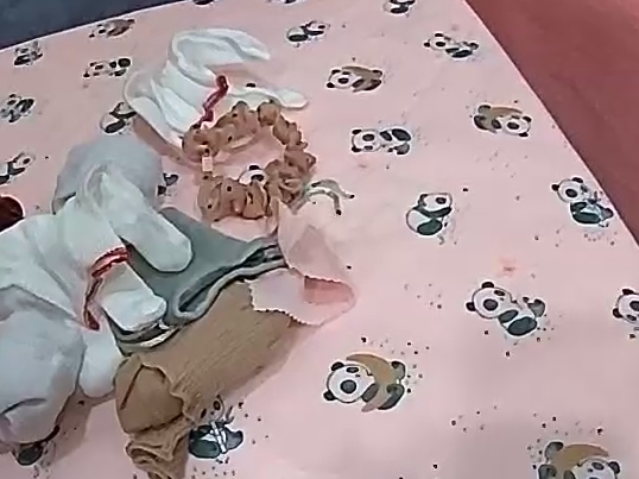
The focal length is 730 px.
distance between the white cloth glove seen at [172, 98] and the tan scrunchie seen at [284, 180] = 11 cm.
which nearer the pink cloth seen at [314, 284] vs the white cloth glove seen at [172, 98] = The pink cloth.
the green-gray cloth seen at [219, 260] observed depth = 37 cm.
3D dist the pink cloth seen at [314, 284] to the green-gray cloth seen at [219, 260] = 6 cm.
